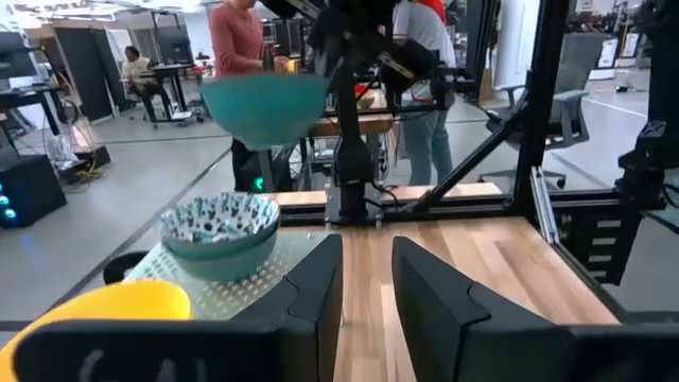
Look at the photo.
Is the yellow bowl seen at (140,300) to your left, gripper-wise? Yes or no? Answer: yes
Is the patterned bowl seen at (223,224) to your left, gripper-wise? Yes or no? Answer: yes
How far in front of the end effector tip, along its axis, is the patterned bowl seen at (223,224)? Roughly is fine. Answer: 27 cm ahead.
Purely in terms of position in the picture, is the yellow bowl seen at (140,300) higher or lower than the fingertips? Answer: In the picture, the yellow bowl seen at (140,300) appears lower than the fingertips.
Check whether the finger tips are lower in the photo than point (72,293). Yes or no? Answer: No.
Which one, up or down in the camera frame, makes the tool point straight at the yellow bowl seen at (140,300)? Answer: Down in the wrist-cam view.
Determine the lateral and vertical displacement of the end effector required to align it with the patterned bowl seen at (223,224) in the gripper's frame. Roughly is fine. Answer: Move the gripper 15 cm left and 12 cm down.
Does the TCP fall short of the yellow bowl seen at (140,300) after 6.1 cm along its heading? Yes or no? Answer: yes
